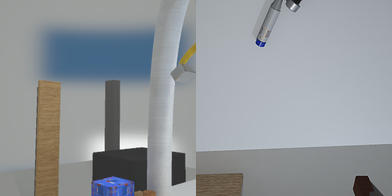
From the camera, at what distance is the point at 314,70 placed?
0.397 m

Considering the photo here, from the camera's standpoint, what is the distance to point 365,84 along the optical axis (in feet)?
1.374

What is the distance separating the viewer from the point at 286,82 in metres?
0.408

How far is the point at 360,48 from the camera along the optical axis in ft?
1.241

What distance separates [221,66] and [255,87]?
0.224 ft

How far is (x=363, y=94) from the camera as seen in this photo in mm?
431

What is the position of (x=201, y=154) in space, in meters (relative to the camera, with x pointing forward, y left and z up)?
(1.758, 0.700, -0.433)

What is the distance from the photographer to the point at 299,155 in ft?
5.904

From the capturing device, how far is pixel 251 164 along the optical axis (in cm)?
184.2

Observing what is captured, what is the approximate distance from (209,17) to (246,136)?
247mm

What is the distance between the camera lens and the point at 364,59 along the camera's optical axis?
390 millimetres

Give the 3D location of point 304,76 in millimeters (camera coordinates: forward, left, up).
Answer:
(404, -17, 36)

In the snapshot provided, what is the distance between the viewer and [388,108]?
1.486ft

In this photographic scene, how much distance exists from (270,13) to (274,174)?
1770mm

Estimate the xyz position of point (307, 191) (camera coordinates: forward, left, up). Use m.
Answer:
(2.080, -0.114, -0.809)
